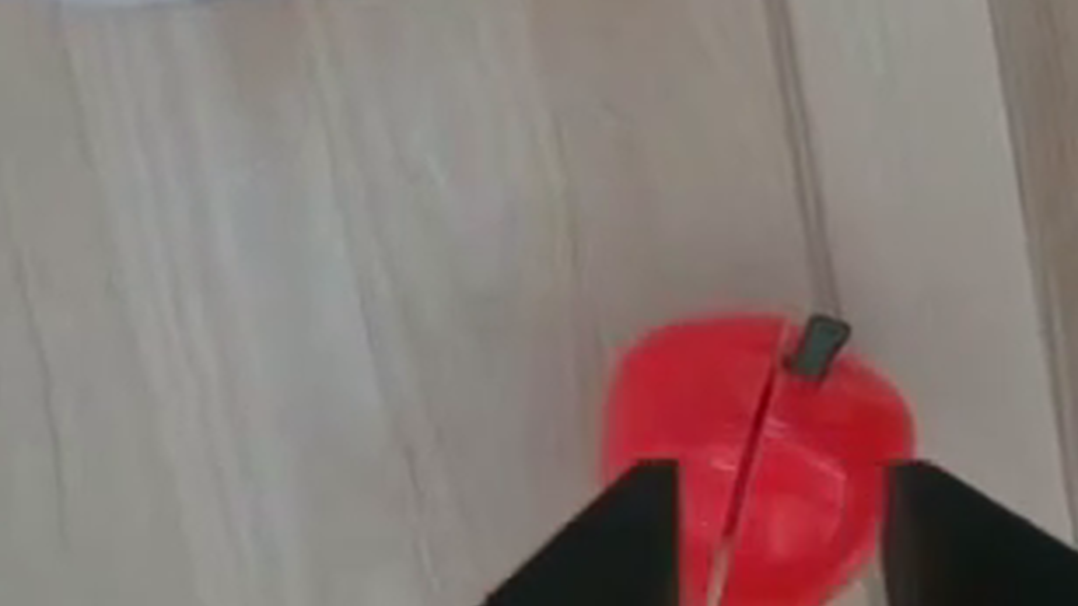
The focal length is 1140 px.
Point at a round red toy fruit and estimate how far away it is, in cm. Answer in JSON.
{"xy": [761, 471], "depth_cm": 18.3}
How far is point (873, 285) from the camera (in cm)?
23.4
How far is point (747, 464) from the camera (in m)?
0.18
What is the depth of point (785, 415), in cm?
18.7
